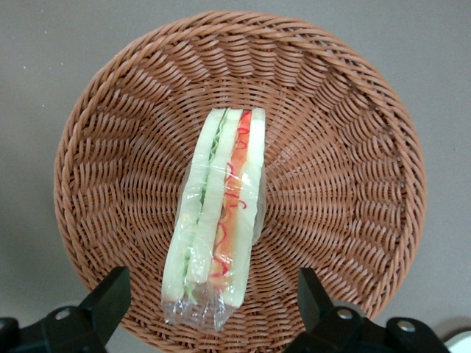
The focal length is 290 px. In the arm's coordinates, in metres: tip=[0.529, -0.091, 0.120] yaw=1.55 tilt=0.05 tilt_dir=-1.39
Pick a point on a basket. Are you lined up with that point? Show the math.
Basket: pixel (346, 147)
Where the gripper would land: (216, 271)
Gap right in the image ≈ 0.105 m
Gap up in the image ≈ 0.064 m
Image right, in the arm's axes = (cos(yaw), sin(yaw)) = (cos(1.55), sin(1.55)) = (0.021, 1.000)
Image up, in the arm's axes = (-sin(yaw), cos(yaw)) = (-1.000, 0.021)
Move = gap right * image right + gap up * image up = 0.105 * (0.021, 1.000) + 0.064 * (-1.000, 0.021) = (-0.062, 0.106) m
Target = tip + move = (0.529, -0.091) + (-0.062, 0.106) = (0.467, 0.015) m
Length of the move = sqrt((-0.062)^2 + 0.106^2) = 0.123 m
Lined up (within 0.02 m)? 0.123 >= 0.02, so no
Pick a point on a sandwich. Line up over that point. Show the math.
Sandwich: pixel (221, 213)
Where the gripper would land: (216, 271)
Gap right in the image ≈ 0.001 m
Gap up in the image ≈ 0.029 m
Image right, in the arm's axes = (cos(yaw), sin(yaw)) = (cos(1.55), sin(1.55)) = (0.021, 1.000)
Image up, in the arm's axes = (-sin(yaw), cos(yaw)) = (-1.000, 0.021)
Move = gap right * image right + gap up * image up = 0.001 * (0.021, 1.000) + 0.029 * (-1.000, 0.021) = (-0.029, 0.002) m
Target = tip + move = (0.529, -0.091) + (-0.029, 0.002) = (0.500, -0.089) m
Length of the move = sqrt((-0.029)^2 + 0.002^2) = 0.029 m
Lined up already (within 0.02 m)? 0.029 >= 0.02, so no
